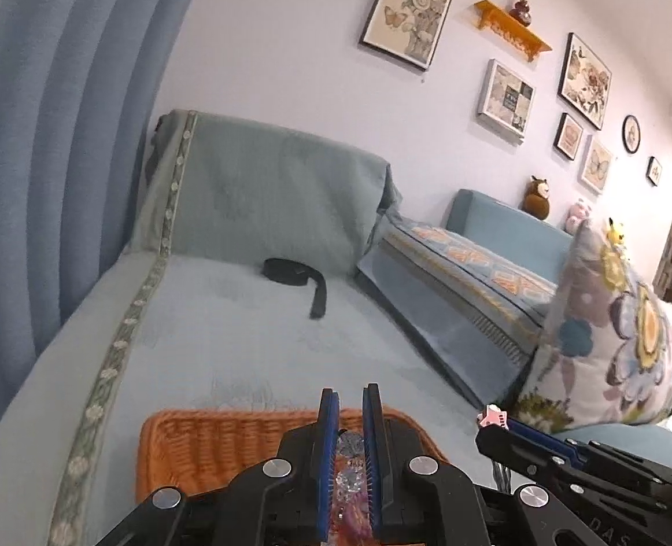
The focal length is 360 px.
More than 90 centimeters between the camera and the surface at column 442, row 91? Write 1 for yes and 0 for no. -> 1
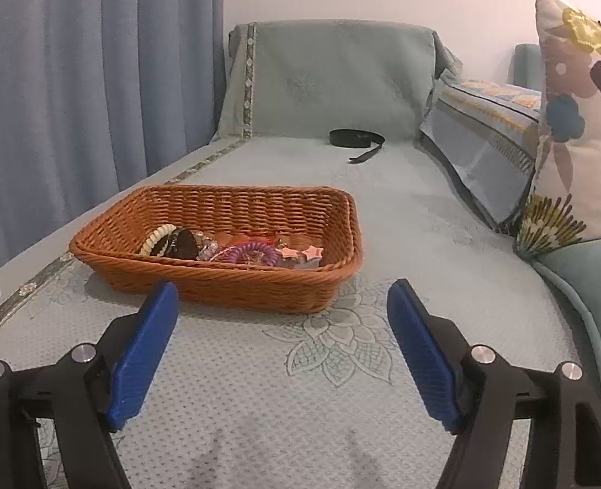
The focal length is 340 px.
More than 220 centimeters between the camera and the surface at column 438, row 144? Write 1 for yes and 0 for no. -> 0
